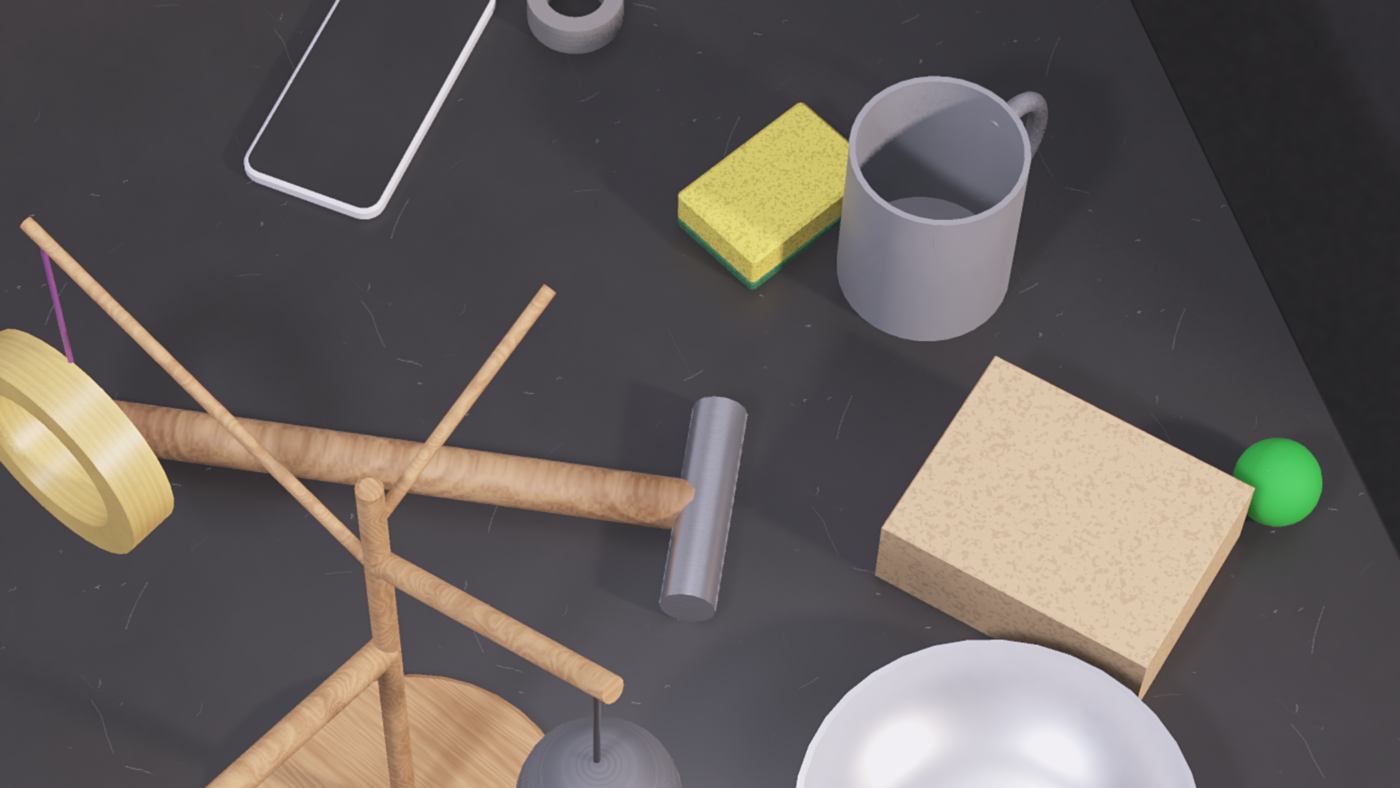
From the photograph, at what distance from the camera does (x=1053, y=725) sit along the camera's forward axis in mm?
1619

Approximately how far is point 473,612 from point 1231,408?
21.04 inches

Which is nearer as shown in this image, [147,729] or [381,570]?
[381,570]

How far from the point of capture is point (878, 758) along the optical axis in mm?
1610

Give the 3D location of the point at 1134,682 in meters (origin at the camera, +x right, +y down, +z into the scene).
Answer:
(0.202, 0.134, 1.620)

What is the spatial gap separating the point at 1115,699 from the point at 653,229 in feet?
1.175

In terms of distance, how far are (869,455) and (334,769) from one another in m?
0.309

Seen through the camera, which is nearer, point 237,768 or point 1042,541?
point 237,768

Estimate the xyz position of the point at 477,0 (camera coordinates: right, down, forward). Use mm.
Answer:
(-117, -208, 1843)

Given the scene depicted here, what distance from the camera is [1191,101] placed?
2435 millimetres

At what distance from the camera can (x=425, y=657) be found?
1.650m

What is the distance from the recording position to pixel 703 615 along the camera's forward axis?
1.656 metres

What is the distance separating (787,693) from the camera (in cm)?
164.5

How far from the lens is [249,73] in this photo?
5.987 ft

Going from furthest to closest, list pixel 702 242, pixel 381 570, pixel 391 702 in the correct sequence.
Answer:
pixel 702 242 → pixel 391 702 → pixel 381 570

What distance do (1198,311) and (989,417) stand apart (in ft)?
0.509

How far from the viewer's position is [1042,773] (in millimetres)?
1620
